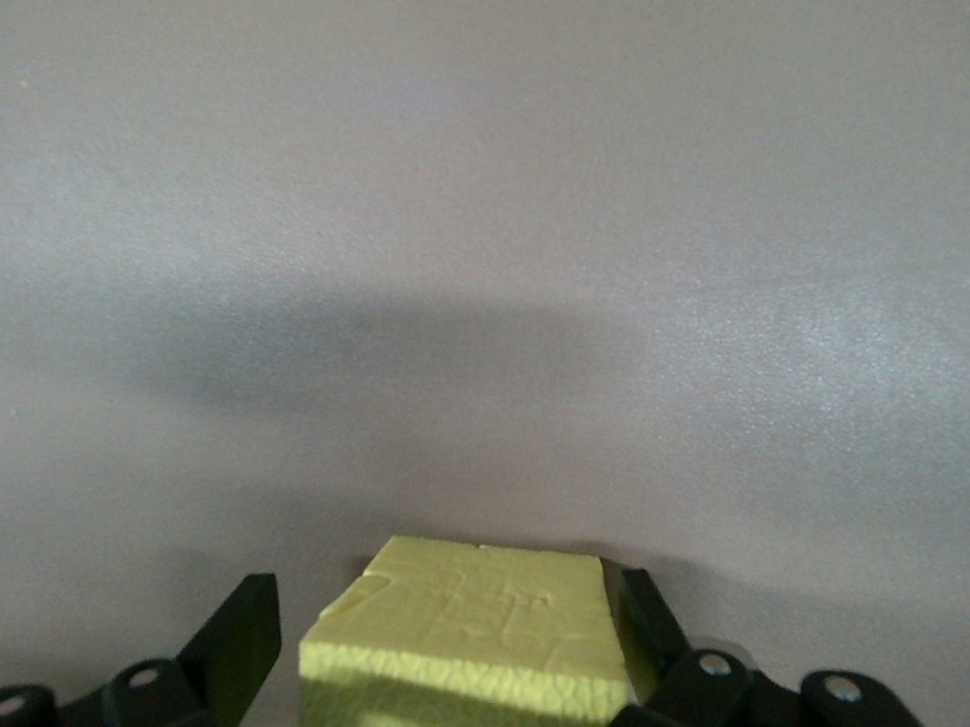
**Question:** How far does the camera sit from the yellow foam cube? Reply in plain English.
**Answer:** 11.5cm.

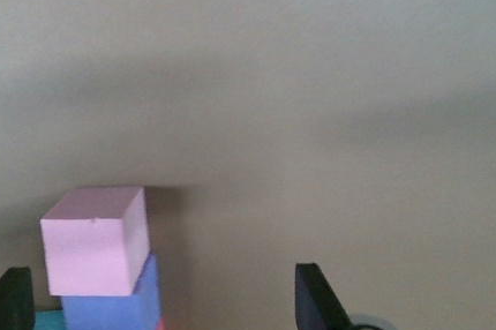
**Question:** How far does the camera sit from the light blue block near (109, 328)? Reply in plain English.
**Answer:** 32.4cm.

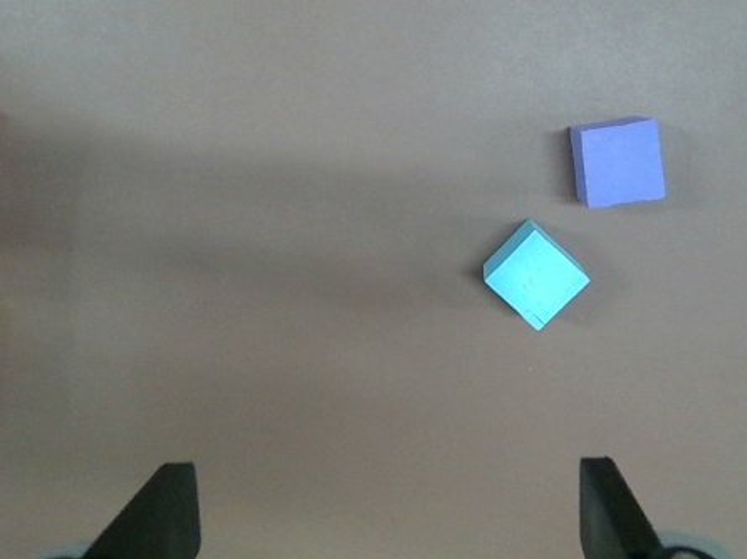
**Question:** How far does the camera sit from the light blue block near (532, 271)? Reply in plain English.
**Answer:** 51.7cm.

